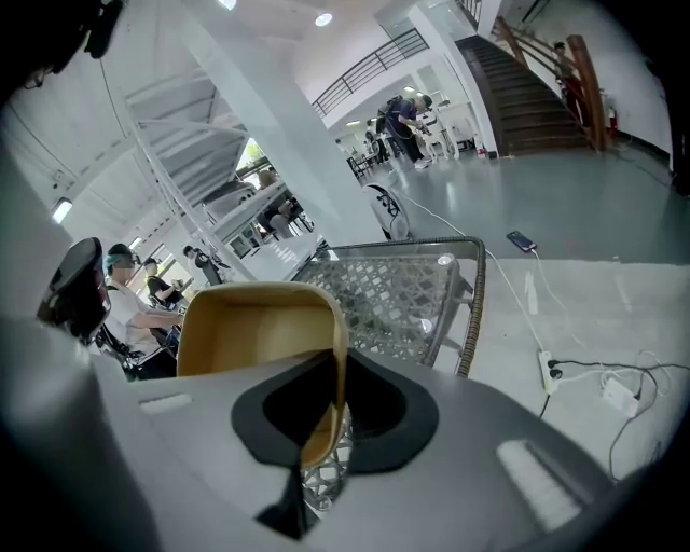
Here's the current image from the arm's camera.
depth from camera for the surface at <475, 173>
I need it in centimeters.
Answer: approximately 122 cm
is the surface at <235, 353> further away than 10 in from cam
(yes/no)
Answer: no
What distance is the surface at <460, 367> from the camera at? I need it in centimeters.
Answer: approximately 17 cm
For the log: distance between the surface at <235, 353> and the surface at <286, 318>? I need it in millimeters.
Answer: approximately 79 mm
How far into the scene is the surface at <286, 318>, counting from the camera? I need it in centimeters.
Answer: approximately 14 cm
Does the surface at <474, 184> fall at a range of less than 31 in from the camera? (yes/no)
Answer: no
